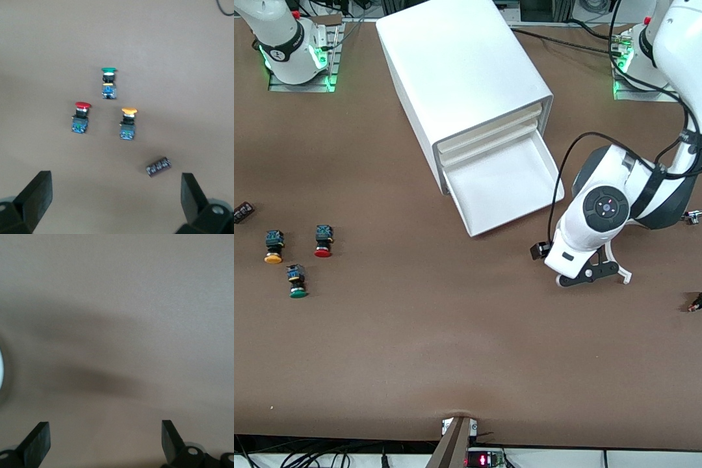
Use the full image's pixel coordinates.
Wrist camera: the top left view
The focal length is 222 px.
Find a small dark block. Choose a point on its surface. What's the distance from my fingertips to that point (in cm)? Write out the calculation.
Where the fingertips would meet: pixel (118, 178), depth: about 16.4 cm
Small dark block: pixel (159, 166), depth: about 57.0 cm
Forward = object depth - fingertip depth = 57.0 - 16.4 = 40.6 cm
Right of the fingertips: about 7.9 cm
Down from the fingertips: about 11.7 cm
Straight-line distance = sqrt(forward^2 + right^2 + down^2) = sqrt(40.6^2 + 7.9^2 + 11.7^2) = 43.0 cm
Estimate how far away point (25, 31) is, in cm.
59.0
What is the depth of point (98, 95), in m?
0.589
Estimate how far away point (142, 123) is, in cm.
58.5
